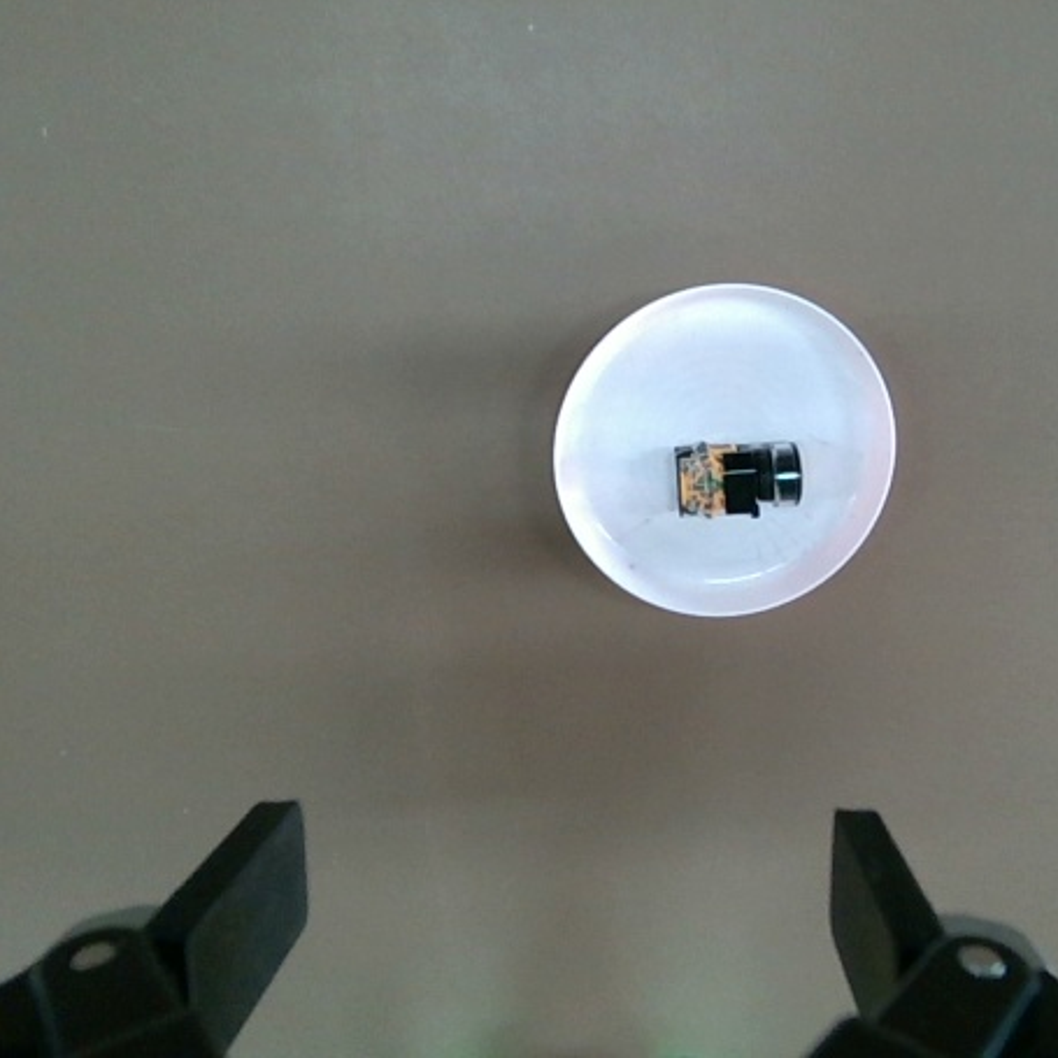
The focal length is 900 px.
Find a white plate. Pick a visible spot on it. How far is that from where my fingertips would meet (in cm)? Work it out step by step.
Where the fingertips would meet: pixel (576, 831), depth ~ 16.4 cm
White plate: pixel (731, 361), depth ~ 48.4 cm
Forward = object depth - fingertip depth = 48.4 - 16.4 = 32.0 cm
Right of the fingertips ~ 6.2 cm
Down from the fingertips ~ -13.6 cm
Distance = sqrt(forward**2 + right**2 + down**2) = sqrt(32.0**2 + 6.2**2 + (-13.6)**2) = 35.3 cm
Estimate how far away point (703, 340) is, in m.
0.479
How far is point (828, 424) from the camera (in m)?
0.497
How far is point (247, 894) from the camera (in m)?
0.128
